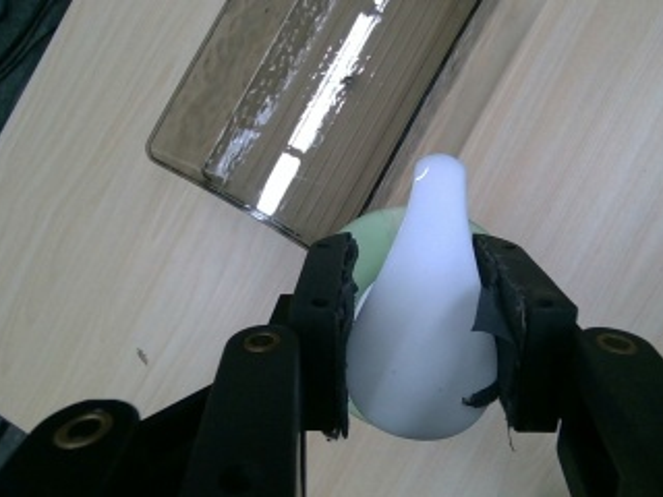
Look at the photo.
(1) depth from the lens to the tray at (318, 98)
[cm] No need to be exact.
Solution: 38 cm.
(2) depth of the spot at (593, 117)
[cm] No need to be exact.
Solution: 33 cm.
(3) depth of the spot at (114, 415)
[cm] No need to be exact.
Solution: 6 cm.
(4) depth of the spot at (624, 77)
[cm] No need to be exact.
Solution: 33 cm.
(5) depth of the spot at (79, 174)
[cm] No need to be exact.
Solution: 42 cm.
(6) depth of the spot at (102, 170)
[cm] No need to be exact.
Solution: 42 cm.
